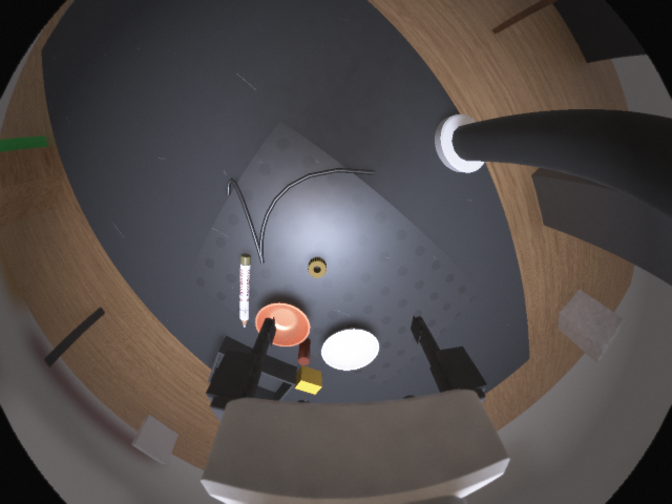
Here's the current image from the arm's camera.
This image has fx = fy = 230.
To aim at the cylinder at pixel (305,352), must I shift up or down in what my camera sees?
=> Down.
To aim at the block at pixel (308,379), must I shift up or down in what my camera sees?
=> Down.
To aim at the tray at pixel (270,368), must I shift up or down in what my camera sees?
=> Down.
To aim at the bowl at pixel (350,349), must I shift up or down in what my camera sees?
=> Down.
Fingertips to the bowl at pixel (286,323), what's the distance?
=> About 26.3 cm.
Are your fingers closer to the marker at pixel (245,288) or the gear at pixel (317,271)?
=> The gear.
